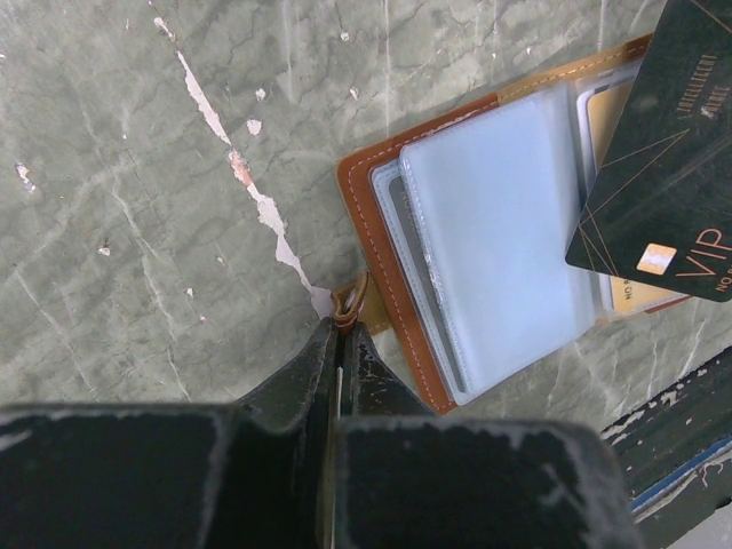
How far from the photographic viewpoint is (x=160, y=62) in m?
0.11

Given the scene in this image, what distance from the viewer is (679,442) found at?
238mm

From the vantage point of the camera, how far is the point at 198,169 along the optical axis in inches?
4.90

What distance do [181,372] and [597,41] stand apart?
0.18 metres

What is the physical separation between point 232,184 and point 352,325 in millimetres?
54

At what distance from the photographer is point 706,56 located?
11.9 cm

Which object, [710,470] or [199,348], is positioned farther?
[710,470]

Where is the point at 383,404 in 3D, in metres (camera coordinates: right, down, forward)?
(0.003, 0.023, 0.082)

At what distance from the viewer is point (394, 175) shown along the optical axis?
0.428 feet

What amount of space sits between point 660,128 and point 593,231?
37 mm

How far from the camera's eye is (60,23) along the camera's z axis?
105 mm

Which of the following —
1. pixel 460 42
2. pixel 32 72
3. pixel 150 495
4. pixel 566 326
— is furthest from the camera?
pixel 566 326

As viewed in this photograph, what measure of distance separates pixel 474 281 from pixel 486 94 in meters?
0.06

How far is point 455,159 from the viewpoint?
13.3 cm

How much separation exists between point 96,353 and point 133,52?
0.278ft

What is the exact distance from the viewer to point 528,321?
0.17m

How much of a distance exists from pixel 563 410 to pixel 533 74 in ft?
0.47

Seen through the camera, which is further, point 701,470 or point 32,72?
point 701,470

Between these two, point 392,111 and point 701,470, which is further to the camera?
point 701,470

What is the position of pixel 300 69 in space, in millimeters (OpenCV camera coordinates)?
(-18, -58, 124)

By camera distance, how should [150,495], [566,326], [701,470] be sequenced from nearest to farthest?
[150,495] < [566,326] < [701,470]

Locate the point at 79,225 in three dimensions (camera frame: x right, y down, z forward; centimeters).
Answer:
(-7.7, -1.4, 12.0)

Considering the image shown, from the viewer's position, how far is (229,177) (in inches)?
5.02
